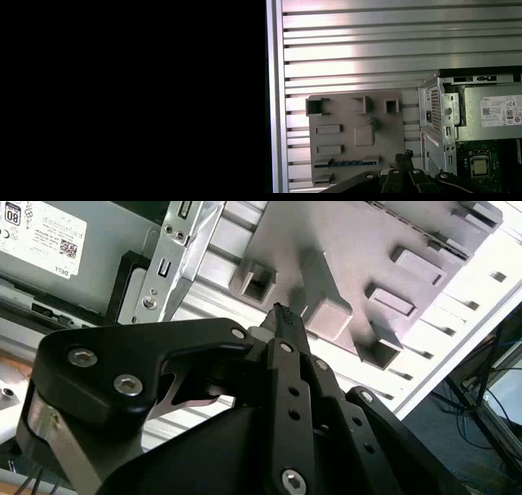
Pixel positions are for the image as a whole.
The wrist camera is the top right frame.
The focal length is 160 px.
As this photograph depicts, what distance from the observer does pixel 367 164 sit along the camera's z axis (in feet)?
1.140

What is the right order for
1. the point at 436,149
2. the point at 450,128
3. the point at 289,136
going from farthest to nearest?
the point at 289,136
the point at 436,149
the point at 450,128

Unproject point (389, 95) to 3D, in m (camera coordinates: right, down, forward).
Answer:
(-0.009, -0.007, 0.376)

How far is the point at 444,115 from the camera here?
0.689ft

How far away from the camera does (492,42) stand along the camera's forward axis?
390 mm

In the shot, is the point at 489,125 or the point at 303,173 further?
the point at 303,173

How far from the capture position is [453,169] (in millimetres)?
208

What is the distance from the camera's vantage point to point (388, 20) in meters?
0.385

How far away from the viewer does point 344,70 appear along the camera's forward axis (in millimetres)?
379

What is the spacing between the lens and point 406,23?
1.265 ft

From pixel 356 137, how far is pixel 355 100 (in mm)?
153

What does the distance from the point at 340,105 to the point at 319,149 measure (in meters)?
0.109

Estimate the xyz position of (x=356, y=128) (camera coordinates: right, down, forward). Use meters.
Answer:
(-0.054, 0.043, 0.234)

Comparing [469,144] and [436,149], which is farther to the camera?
[469,144]

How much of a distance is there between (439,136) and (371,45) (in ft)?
0.846

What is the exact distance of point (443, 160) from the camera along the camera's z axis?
0.212 metres

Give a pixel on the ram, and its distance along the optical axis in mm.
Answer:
(345, 163), 355 mm

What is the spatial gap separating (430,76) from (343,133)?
0.239m
